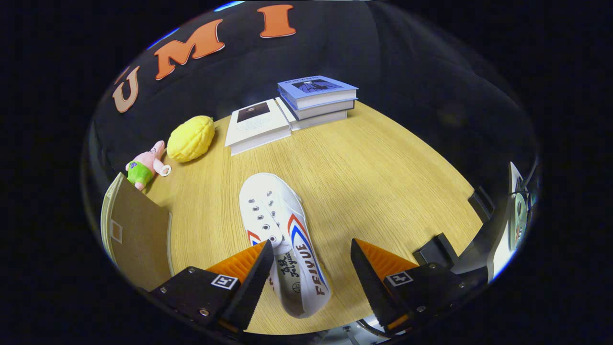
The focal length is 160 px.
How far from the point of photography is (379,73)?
0.645 metres

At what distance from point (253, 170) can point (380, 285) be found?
31.5 centimetres

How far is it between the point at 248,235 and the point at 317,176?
169 millimetres

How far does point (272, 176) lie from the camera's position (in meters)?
0.233

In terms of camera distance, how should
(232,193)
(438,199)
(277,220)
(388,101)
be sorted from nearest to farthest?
1. (277,220)
2. (438,199)
3. (232,193)
4. (388,101)

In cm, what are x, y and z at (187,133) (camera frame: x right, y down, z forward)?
(-33.5, -14.0, 31.2)

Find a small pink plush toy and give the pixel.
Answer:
(146, 165)

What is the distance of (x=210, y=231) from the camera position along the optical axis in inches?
8.82

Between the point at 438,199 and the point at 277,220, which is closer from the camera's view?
the point at 277,220

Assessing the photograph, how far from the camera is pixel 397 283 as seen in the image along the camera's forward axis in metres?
0.056

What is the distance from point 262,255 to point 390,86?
1.002 m

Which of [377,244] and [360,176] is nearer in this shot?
[377,244]

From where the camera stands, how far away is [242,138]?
34.7cm

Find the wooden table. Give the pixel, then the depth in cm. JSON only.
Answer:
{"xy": [383, 182], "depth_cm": 25.9}

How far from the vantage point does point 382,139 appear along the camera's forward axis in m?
0.345

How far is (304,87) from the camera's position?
37.6 centimetres

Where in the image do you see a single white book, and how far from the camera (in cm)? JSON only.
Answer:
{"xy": [256, 126], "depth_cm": 37.8}

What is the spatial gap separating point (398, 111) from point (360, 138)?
0.655 metres

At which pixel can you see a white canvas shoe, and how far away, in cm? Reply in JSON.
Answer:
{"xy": [282, 230], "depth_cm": 17.0}

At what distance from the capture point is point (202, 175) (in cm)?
32.5

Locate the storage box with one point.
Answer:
(136, 235)

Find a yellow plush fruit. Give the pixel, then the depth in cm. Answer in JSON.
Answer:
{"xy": [190, 139], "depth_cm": 31.7}

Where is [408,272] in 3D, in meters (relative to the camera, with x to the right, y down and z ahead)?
(0.059, 0.064, 0.064)
